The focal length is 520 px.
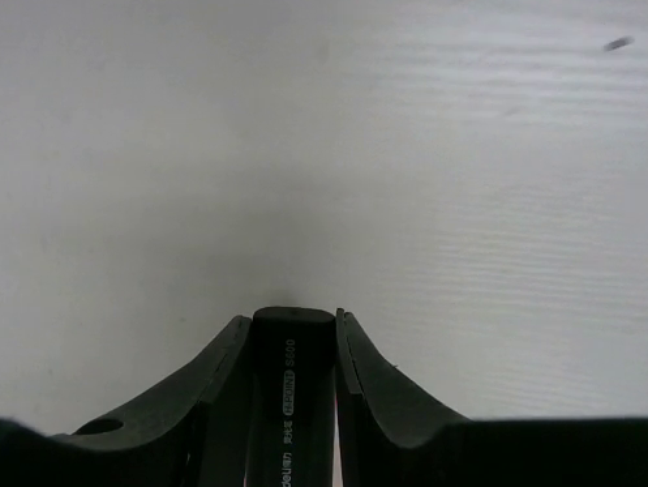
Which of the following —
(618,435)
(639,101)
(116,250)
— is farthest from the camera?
(116,250)

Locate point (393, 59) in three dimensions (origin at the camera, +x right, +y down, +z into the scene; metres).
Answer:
(0.024, -0.063, 0.180)

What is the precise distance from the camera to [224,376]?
0.096m

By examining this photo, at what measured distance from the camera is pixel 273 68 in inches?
7.25

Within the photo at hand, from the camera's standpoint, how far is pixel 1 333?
0.214 m

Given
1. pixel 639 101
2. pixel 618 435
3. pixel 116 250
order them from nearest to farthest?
pixel 618 435
pixel 639 101
pixel 116 250

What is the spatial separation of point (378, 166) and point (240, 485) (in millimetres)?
117

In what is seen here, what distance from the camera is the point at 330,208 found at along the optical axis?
191 mm

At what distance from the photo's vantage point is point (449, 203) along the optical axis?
7.32 inches

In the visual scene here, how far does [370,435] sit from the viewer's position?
6.7 cm

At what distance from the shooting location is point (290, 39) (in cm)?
18.2

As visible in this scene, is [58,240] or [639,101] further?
[58,240]

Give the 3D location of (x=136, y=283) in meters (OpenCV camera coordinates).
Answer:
(-0.075, 0.016, 0.204)

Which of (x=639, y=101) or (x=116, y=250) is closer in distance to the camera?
(x=639, y=101)

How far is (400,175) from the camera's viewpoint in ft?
0.610

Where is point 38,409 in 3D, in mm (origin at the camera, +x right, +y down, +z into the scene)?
(-125, 72, 219)

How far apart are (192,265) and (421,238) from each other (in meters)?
0.088

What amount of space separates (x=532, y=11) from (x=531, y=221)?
0.230ft

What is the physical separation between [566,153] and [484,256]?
0.045m

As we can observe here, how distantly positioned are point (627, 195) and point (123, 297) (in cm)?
19.2

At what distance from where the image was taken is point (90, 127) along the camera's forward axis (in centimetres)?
19.5

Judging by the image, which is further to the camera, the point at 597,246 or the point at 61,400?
the point at 61,400
